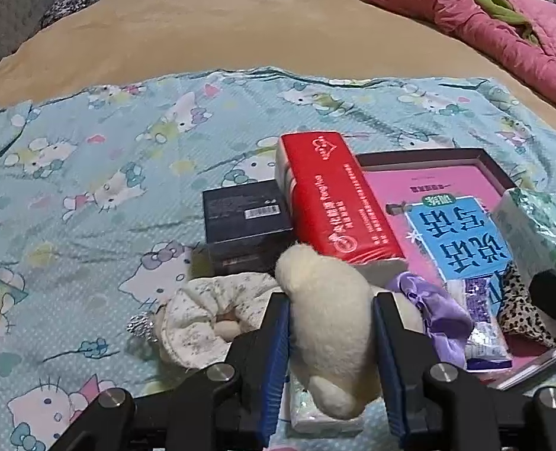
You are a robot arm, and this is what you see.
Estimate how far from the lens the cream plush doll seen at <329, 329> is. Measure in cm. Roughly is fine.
11
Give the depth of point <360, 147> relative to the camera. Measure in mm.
498
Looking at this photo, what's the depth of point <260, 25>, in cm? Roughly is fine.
82
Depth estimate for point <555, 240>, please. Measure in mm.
130
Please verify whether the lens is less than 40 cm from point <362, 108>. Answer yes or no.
No
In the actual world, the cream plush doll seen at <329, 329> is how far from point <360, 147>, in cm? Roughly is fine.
43
